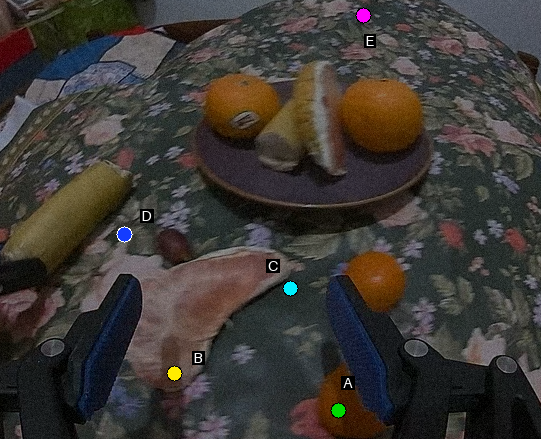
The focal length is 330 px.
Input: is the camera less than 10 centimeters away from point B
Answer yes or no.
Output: no
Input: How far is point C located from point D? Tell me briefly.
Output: A string stretched from point C to point D would measure 11.8 centimeters.
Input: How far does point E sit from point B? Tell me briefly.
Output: The distance separating point B and point E is roughly 55.0 centimeters.
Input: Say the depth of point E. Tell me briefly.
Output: The range from the camera to point E is 46.0 centimeters.
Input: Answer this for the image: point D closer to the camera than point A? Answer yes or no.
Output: no
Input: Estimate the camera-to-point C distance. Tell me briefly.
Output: Point C is at a depth of 18.6 centimeters.
